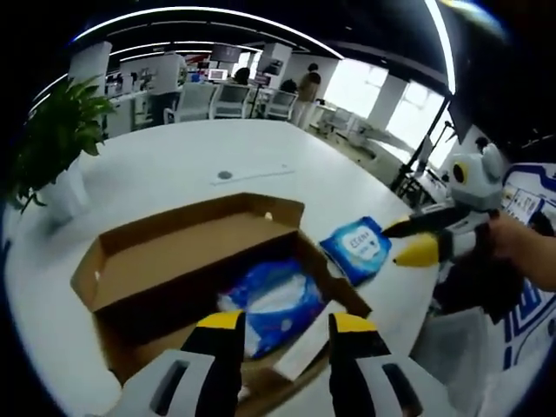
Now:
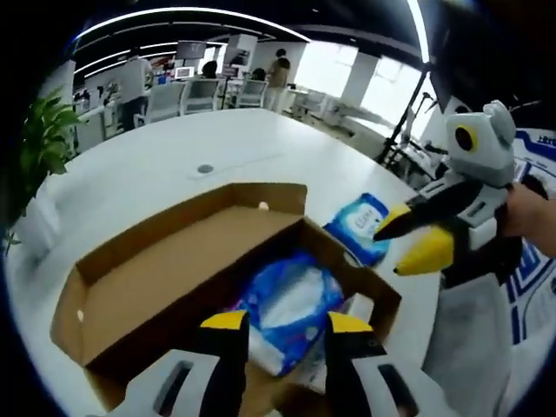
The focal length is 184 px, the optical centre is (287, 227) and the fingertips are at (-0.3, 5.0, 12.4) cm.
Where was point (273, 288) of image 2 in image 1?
[262, 283]
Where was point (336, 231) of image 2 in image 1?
[331, 247]
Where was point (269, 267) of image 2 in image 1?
[261, 265]
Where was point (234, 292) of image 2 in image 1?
[230, 280]
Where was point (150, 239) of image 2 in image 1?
[168, 228]
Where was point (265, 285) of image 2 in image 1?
[256, 279]
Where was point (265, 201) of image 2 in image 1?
[270, 212]
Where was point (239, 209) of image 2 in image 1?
[248, 216]
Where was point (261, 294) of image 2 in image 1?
[252, 286]
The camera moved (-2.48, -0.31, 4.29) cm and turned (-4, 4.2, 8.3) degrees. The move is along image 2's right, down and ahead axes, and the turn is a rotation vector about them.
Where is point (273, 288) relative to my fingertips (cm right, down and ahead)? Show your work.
Match in image 1: (262, 283)
Lens distortion: small
Without the rotation = (262, 283) rotated by (4, -4.2, -8.3) degrees = (256, 274)
Shift in x = 256 − 273 = -17 px
Pixels from centre = 256 − 287 = -31 px
Depth = (focal length × move right − pixels from centre × move ahead) ÷ shift = (184 × (-2.48) − (-31) × 4.29) ÷ (-17) = (-456.32 − (-132.99)) ÷ (-17) = -323.33 ÷ (-17) = 19.0 cm
Right of the camera ≈ -1.5 cm
Down from the camera ≈ 6.6 cm
Offset = (right, down, depth) − fingertips = (-1.5, 6.6, 19.0) − (-0.3, 5.0, 12.4) = (-1.2, 1.6, 6.6) cm
Between the fingers? no
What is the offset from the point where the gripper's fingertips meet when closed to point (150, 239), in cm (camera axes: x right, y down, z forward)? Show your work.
Match in image 1: (168, 228)
Lens distortion: too large to triangulate
Depth ≈ 21.2 cm
Right of the camera ≈ -19.9 cm
Down from the camera ≈ 1.7 cm
Offset = (right, down, depth) − fingertips = (-19.9, 1.7, 21.2) − (-0.3, 5.0, 12.4) = (-19.6, -3.3, 8.8) cm
Between the fingers? no
